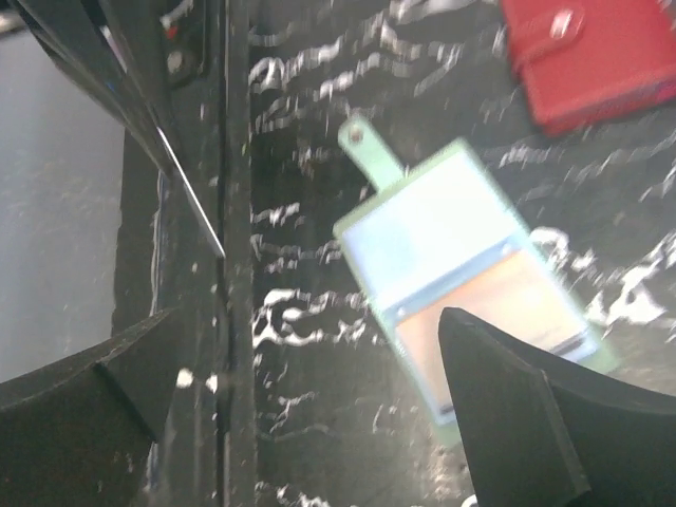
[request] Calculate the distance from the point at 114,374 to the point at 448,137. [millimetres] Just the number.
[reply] 265
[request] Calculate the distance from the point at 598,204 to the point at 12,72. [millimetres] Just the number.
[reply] 730
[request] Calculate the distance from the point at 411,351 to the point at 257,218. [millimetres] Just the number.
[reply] 164
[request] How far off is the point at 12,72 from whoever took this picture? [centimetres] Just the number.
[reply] 61.3
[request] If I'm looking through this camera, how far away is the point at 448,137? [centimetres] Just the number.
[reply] 30.8
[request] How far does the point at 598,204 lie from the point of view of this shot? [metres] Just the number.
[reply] 0.260
